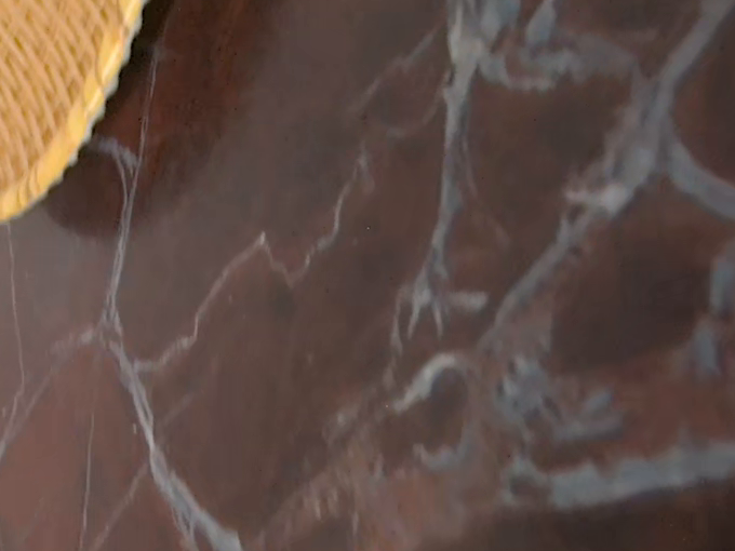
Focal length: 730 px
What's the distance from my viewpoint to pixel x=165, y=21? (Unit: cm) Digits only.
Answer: 19.9
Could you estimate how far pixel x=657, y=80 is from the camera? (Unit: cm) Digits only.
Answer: 12.2
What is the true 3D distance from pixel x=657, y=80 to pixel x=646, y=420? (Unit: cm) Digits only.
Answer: 4.6
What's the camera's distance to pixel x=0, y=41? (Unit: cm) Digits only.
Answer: 24.0
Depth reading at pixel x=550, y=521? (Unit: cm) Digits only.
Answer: 12.4
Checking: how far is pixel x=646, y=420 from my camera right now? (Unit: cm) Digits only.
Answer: 11.7
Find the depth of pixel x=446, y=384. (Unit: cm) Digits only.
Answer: 13.7
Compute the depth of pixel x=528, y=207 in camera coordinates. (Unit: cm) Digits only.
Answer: 13.1
